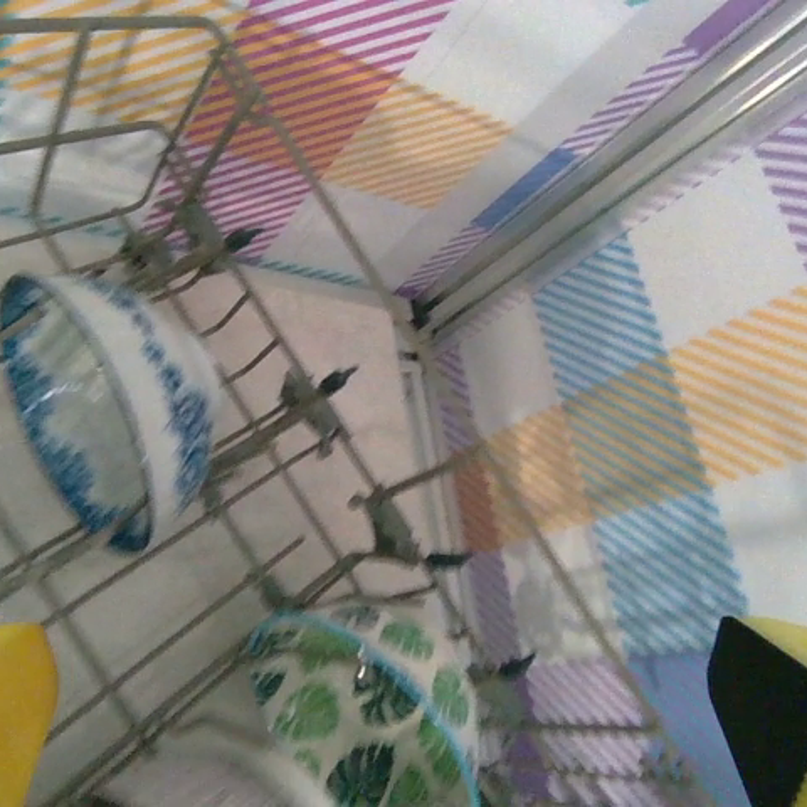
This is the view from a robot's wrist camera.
The metal corner post @ x=649, y=160, left of the hand or right of it? Return JSON.
Answer:
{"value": "right"}
Question for the scene: gripper goes 73 cm ahead in its facing direction — is the metal corner post @ x=649, y=160 still beyond it? Return JSON.
Answer:
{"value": false}
Work out where to send the fingers, relative to themselves, to reach the green-leaf bowl @ x=360, y=727. Answer in centimeters. Return JSON. Use signs: + is right and up and forward.
Answer:
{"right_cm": -0.7, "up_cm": -15.4, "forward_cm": 10.7}
